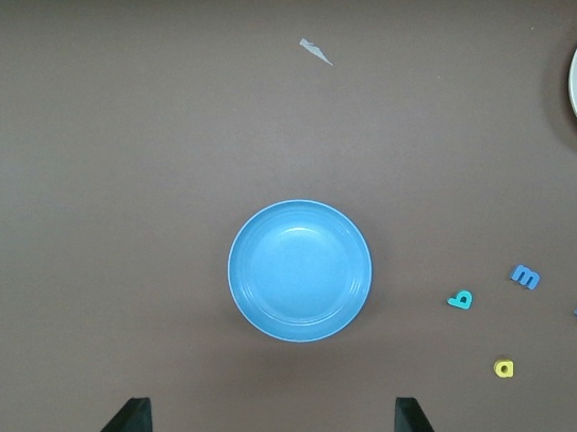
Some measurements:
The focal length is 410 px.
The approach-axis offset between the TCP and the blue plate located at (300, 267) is 0.42 m.
